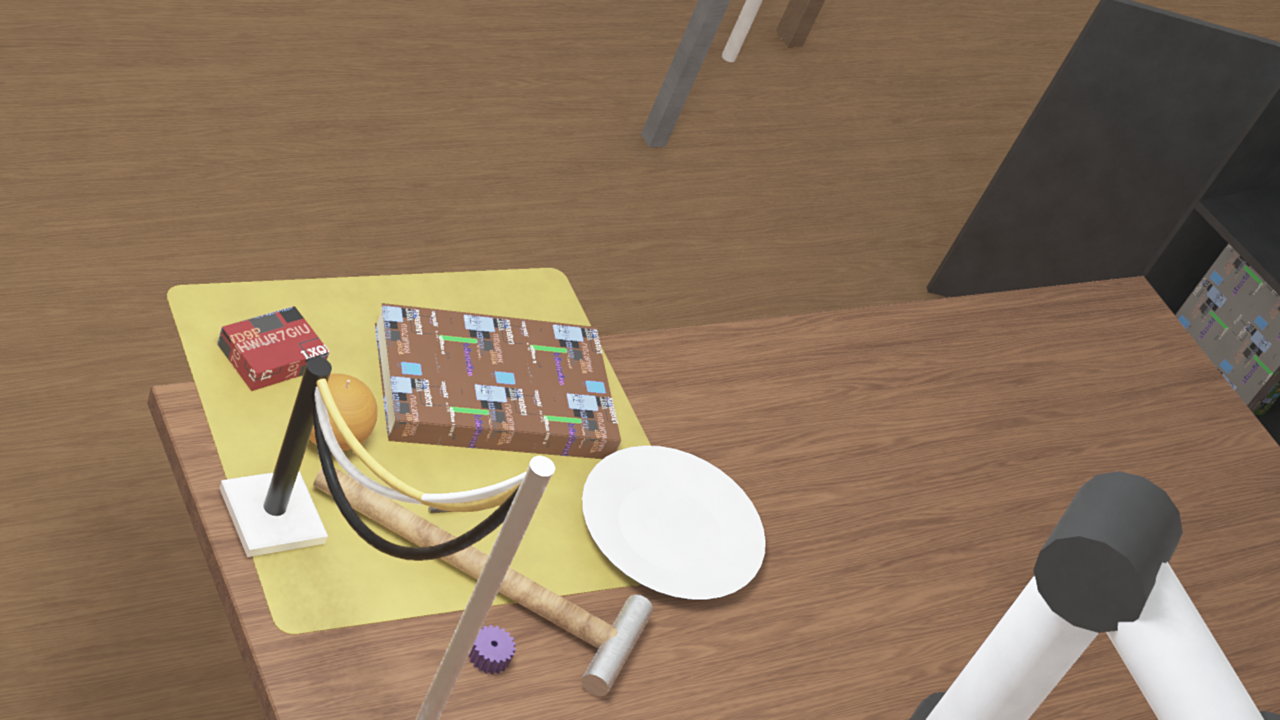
The distance between the lens and the gear located at <492, 650> is 1.68 metres.
Measured from the camera, the box located at <271, 347> is 1.83 metres away.
For the point at <682, 533> versus the point at <292, 274>, the deeper object is the point at <292, 274>.
Relative to the camera, the point at <586, 306> sits at a depth of 3.00 metres.
